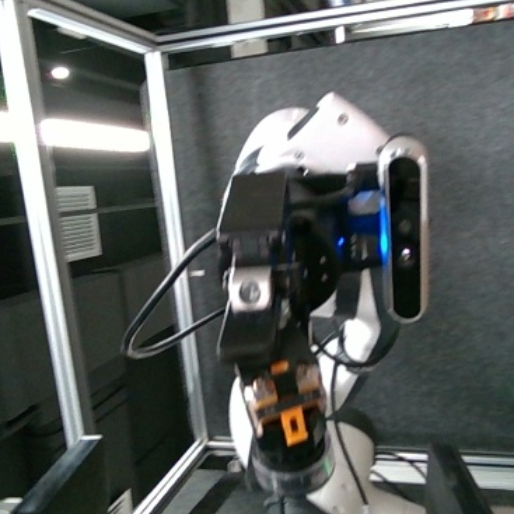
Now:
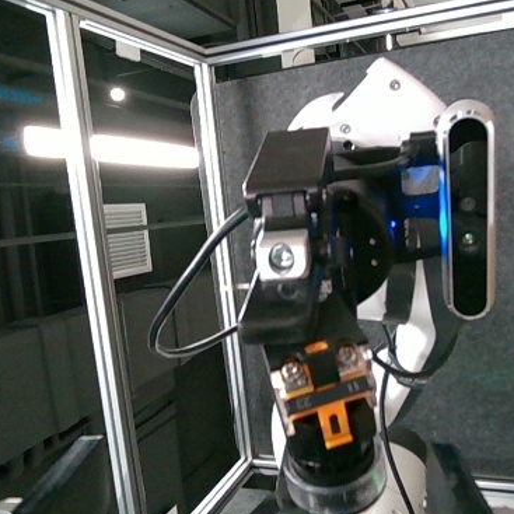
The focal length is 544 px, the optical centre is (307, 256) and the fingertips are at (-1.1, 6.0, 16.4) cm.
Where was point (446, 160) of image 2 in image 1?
[386, 189]
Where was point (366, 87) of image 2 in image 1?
[317, 121]
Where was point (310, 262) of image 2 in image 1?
[272, 294]
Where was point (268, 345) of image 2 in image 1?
[241, 365]
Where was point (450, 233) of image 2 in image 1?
[390, 250]
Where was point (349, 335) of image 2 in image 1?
[305, 356]
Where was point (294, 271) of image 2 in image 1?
[260, 302]
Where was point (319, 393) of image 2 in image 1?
[282, 402]
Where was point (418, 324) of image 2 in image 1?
[364, 319]
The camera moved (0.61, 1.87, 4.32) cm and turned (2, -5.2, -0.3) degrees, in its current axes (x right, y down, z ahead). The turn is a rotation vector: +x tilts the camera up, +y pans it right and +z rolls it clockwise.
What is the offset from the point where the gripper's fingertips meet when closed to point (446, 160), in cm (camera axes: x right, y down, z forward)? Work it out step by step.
In image 1: (386, 189)
Lens distortion: small
Corrected for the turn = (386, 189) rotated by (-2, 5.2, 0.3) degrees = (437, 208)
Shift in y = 208 - 160 = 48 px
Pixels from centre = 208 - 256 = -48 px
Depth = (focal length * move down - pixels from centre * move ahead) / shift = (544 * 1.87 - (-48) * 4.32) / 48 = (1017.28 - (-207.36)) / 48 = 1224.64 / 48 = 25.5 cm
Right of the camera = (x - centre x) * depth / focal length = (446 - 307) * 25.5 / 544 = 6.5 cm
Down from the camera = (y - centre y) * depth / focal length = (160 - 256) * 25.5 / 544 = -4.5 cm
Offset = (right, down, depth) - fingertips = (6.5, -4.5, 25.5) - (-1.1, 6.0, 16.4) = (7.6, -10.5, 9.1) cm
Between the fingers? no
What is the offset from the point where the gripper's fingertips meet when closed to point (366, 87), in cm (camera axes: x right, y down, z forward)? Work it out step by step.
In image 1: (317, 121)
Lens distortion: small
Corrected for the turn = (317, 121) rotated by (-2, 5.2, 0.3) degrees = (367, 140)
Shift in y = 140 - 87 = 53 px
Pixels from centre = 140 - 256 = -116 px
Depth = (focal length * move down - pixels from centre * move ahead) / shift = (544 * 1.87 - (-116) * 4.32) / 53 = (1017.28 - (-501.12)) / 53 = 1518.4 / 53 = 28.6 cm
Right of the camera = (x - centre x) * depth / focal length = (366 - 307) * 28.6 / 544 = 3.1 cm
Down from the camera = (y - centre y) * depth / focal length = (87 - 256) * 28.6 / 544 = -8.9 cm
Offset = (right, down, depth) - fingertips = (3.1, -8.9, 28.6) - (-1.1, 6.0, 16.4) = (4.2, -14.9, 12.2) cm
Between the fingers? no
